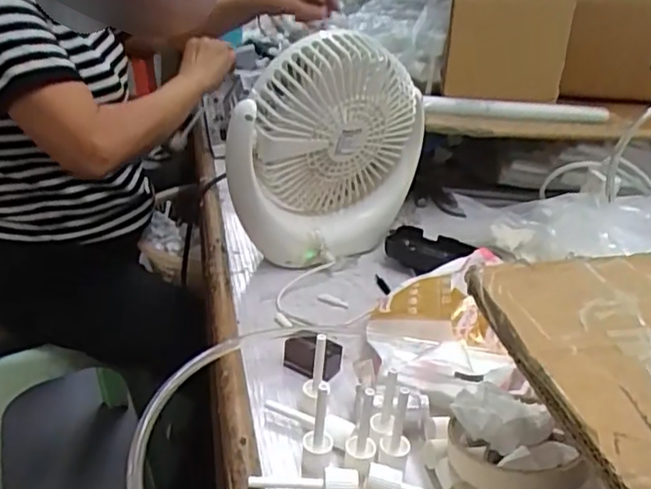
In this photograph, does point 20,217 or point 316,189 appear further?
point 20,217

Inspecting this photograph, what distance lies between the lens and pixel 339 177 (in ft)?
2.01

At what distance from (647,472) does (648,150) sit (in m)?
0.66

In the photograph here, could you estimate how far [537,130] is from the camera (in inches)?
28.36

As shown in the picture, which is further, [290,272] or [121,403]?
[121,403]

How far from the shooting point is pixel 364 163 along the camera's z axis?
2.021ft

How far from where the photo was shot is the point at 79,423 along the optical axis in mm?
1369

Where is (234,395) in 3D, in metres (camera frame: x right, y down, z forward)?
(-0.064, 0.105, 0.436)

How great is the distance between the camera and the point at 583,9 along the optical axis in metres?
0.72

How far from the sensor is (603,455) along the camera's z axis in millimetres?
243

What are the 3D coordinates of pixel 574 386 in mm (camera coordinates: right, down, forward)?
(109, 62, 274)

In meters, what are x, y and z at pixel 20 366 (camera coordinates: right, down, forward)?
(-0.444, 0.178, 0.911)

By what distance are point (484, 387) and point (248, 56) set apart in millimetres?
789

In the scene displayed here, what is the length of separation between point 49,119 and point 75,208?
23.9cm

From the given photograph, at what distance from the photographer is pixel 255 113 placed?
1.718ft

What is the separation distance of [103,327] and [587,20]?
2.434 feet

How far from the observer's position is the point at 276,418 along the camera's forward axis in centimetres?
42.8

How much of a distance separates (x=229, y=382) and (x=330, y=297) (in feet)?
0.49

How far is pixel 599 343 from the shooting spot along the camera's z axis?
0.31m

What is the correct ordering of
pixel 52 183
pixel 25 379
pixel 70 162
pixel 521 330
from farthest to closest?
pixel 25 379 > pixel 52 183 > pixel 70 162 > pixel 521 330

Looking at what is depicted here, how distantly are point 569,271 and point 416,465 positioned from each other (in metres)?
0.16

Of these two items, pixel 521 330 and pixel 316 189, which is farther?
pixel 316 189

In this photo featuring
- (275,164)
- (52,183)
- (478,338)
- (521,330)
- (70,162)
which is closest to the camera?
(521,330)
